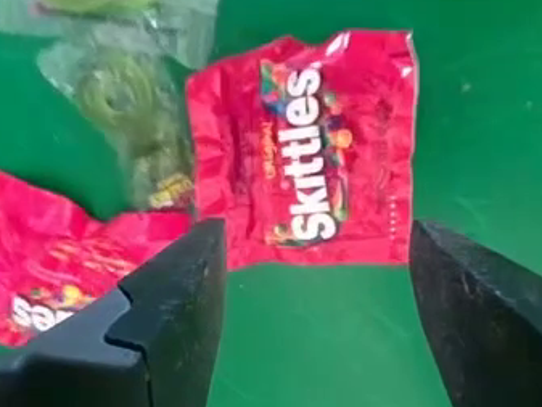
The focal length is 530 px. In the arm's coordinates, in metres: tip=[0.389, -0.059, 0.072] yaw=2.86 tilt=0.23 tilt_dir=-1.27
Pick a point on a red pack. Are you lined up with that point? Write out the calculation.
Red pack: pixel (301, 108)
Where the gripper would land: (338, 181)
Gap right in the picture: about -0.012 m
Gap up in the picture: about 0.025 m
Picture right, in the arm's axes = (cos(yaw), sin(yaw)) = (cos(2.86), sin(2.86)) = (-0.961, 0.278)
Picture up, in the arm's axes = (-sin(yaw), cos(yaw)) = (-0.278, -0.961)
Move = gap right * picture right + gap up * picture up = -0.012 * (-0.961, 0.278) + 0.025 * (-0.278, -0.961) = (0.005, -0.027) m
New position = tip + move = (0.389, -0.059) + (0.005, -0.027) = (0.394, -0.086) m
Distance to move = sqrt(0.005^2 + (-0.027)^2) = 0.027 m
Lined up (within 0.02 m)? 0.027 >= 0.02, so no
